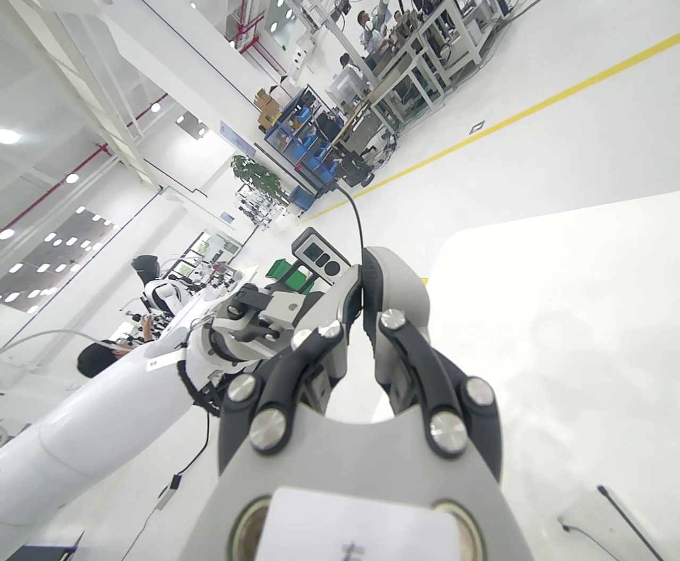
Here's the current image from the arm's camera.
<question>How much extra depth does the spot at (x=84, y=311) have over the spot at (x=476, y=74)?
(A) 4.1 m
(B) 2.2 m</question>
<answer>B</answer>
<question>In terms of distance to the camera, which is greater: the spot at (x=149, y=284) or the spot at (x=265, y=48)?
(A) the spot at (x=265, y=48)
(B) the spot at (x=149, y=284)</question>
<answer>A</answer>
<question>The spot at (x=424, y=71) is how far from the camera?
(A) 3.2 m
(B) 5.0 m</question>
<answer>A</answer>
